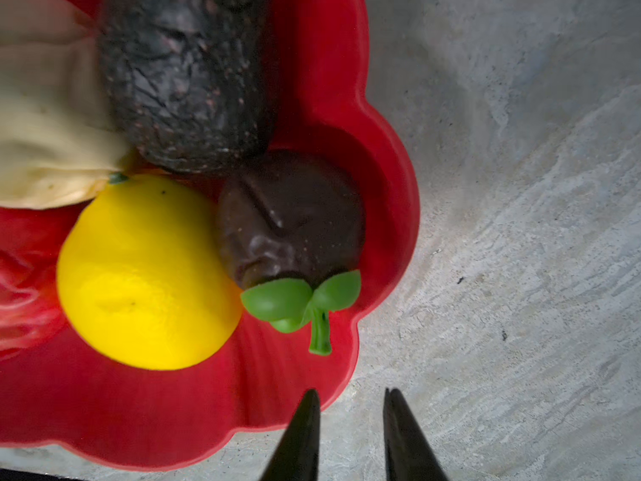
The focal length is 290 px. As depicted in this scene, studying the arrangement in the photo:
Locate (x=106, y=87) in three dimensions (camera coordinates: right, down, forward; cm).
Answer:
(-6.7, -4.5, 9.8)

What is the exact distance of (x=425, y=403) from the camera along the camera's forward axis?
22.0 cm

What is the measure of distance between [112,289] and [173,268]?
0.070 ft

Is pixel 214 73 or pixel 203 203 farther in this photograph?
pixel 203 203

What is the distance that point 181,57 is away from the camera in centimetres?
8.7

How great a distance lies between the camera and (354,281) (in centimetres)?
10.3

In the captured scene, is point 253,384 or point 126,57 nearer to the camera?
point 126,57

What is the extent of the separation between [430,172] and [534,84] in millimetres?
67

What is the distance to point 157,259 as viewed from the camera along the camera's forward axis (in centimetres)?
11.0

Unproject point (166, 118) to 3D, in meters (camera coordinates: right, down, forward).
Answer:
(-0.048, -0.036, 0.095)

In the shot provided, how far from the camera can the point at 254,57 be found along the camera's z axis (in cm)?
9.4

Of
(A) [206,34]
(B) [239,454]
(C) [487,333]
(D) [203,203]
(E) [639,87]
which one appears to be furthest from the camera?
(B) [239,454]

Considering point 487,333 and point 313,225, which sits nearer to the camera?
point 313,225

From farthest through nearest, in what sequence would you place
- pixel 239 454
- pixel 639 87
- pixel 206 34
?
pixel 239 454 → pixel 639 87 → pixel 206 34

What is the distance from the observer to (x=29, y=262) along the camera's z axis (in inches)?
4.45

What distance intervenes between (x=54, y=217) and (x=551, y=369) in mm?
321

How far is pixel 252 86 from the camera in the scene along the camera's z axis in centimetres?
9.8

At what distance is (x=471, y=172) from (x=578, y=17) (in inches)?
3.30

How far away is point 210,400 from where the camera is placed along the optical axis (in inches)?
6.51

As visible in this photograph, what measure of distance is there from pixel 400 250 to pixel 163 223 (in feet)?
0.300

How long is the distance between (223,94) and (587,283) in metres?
0.249

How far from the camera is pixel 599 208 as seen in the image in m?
0.165

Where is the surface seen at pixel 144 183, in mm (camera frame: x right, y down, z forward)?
(-63, -19, 111)
